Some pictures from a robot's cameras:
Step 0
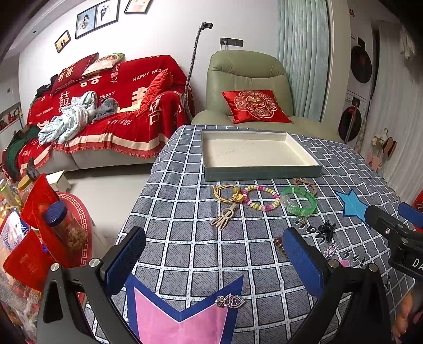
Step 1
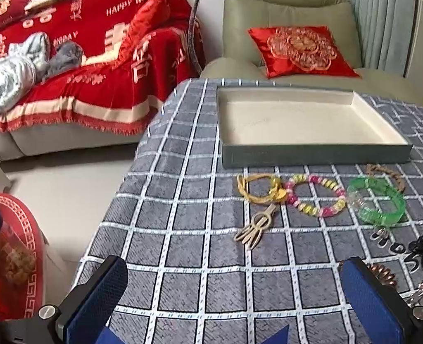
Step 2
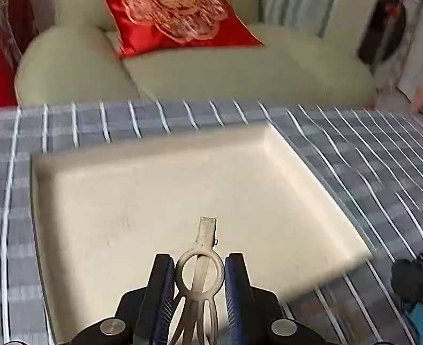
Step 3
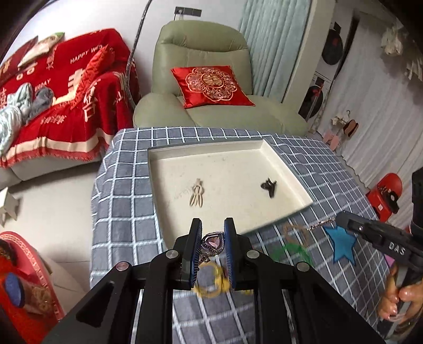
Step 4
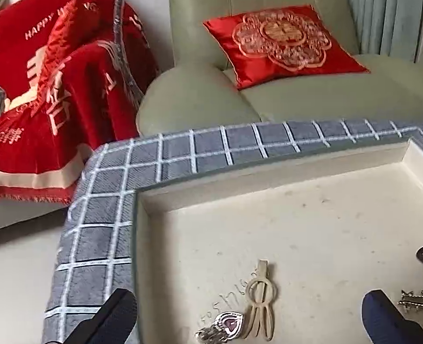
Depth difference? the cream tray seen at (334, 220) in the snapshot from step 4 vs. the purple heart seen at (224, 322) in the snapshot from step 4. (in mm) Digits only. 55
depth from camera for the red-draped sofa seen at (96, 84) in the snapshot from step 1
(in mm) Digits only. 969
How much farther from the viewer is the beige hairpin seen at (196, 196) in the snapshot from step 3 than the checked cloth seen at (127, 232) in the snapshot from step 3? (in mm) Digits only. 63
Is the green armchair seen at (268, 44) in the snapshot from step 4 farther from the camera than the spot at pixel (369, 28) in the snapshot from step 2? no
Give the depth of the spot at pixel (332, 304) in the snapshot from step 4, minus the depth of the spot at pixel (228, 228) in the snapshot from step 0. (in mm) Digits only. -90
